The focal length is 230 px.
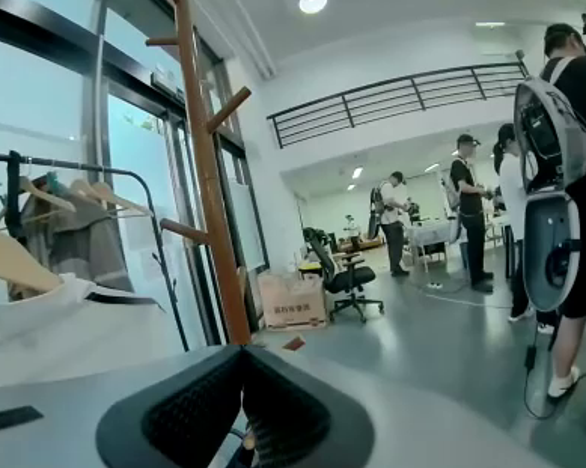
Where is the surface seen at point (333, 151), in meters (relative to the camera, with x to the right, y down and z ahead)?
(0.840, -1.630, 4.418)

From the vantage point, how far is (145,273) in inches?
48.86

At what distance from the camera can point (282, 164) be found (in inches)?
178.65

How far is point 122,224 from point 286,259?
2706 millimetres

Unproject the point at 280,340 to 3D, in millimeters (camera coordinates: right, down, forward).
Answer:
(-101, 1141, 2316)

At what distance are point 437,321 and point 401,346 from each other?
577mm

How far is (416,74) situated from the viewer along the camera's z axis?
159.53 inches

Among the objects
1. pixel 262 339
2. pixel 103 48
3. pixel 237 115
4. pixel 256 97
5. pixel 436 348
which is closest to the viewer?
pixel 103 48

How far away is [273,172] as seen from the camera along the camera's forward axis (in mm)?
3944

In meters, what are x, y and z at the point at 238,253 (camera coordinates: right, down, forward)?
(-0.619, 0.231, 2.562)

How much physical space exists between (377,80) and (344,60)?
0.830 meters

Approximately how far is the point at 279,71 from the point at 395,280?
15.922 feet

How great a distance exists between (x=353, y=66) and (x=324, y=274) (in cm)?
438.2

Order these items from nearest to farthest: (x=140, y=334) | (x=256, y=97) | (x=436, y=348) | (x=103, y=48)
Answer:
(x=140, y=334) → (x=103, y=48) → (x=436, y=348) → (x=256, y=97)

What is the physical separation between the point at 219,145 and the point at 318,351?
2.550 metres

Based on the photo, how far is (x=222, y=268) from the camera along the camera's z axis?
0.314m

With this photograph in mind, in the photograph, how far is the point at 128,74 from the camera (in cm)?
117.3

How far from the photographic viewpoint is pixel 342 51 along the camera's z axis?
166.87 inches

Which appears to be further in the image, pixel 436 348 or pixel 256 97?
pixel 256 97

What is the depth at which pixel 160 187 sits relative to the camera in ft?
5.004

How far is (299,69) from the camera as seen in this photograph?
438.1cm

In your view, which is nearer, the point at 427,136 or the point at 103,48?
the point at 103,48

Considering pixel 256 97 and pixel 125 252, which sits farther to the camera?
pixel 256 97
